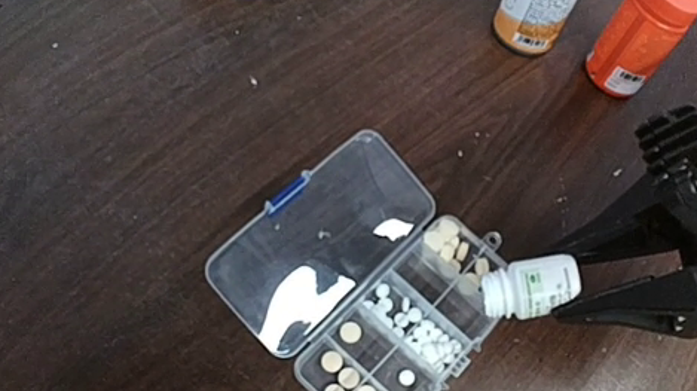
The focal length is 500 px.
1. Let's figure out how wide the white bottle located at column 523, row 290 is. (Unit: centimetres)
~2.7 centimetres.
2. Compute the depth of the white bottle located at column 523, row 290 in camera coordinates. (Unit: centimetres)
~23.4 centimetres.
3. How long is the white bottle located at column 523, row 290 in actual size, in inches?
~1.9 inches.
